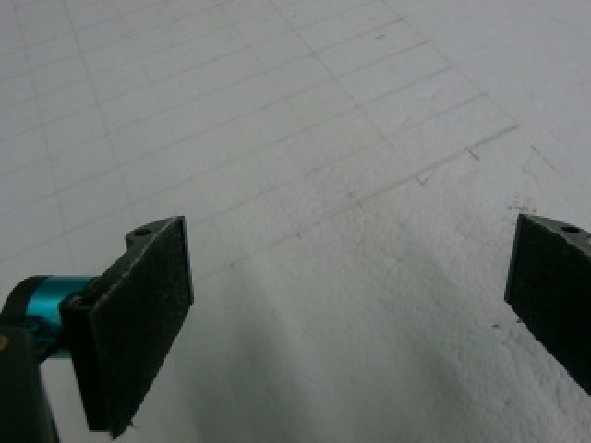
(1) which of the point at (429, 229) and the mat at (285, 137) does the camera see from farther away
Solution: the mat at (285, 137)
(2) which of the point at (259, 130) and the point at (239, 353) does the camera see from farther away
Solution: the point at (259, 130)
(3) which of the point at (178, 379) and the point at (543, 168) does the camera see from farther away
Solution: the point at (543, 168)
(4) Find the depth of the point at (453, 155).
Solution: 14.6 centimetres
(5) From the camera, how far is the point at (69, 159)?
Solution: 16.0 centimetres
